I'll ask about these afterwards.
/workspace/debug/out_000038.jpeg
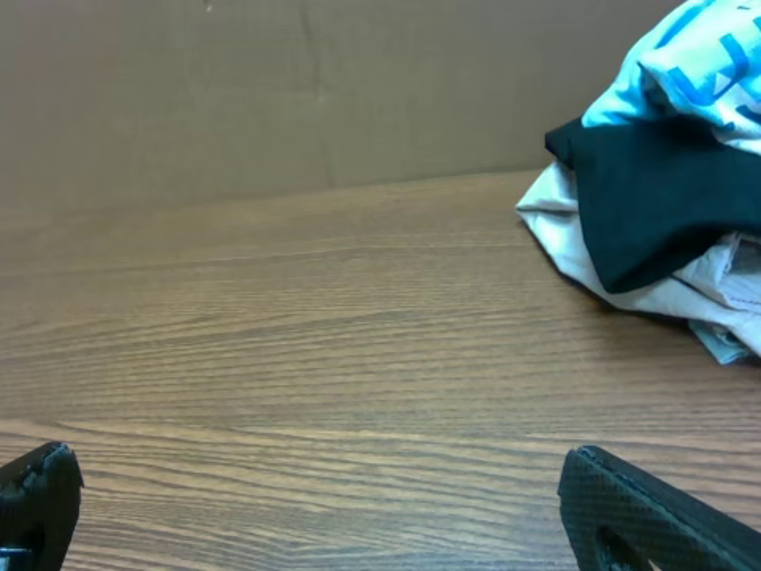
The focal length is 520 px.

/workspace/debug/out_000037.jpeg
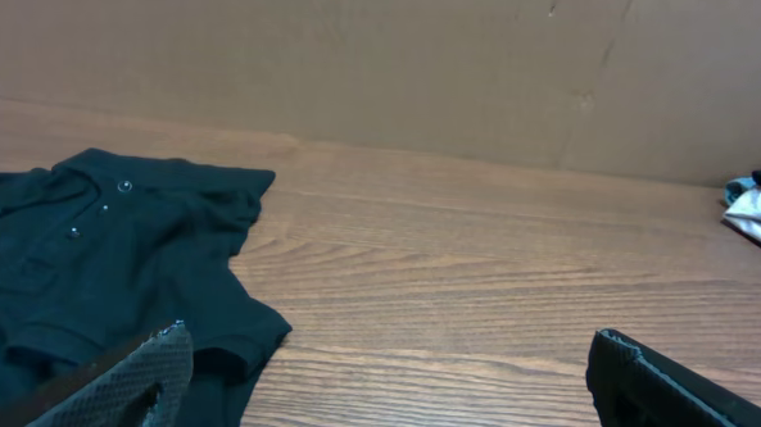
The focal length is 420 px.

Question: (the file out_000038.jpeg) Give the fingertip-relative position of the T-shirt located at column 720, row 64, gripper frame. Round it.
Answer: Right: 22 cm; up: 6 cm; forward: 24 cm.

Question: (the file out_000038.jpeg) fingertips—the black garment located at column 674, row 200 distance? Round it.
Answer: Roughly 29 cm.

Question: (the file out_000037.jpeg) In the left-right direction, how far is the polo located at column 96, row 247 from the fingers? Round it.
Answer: Left: 23 cm.

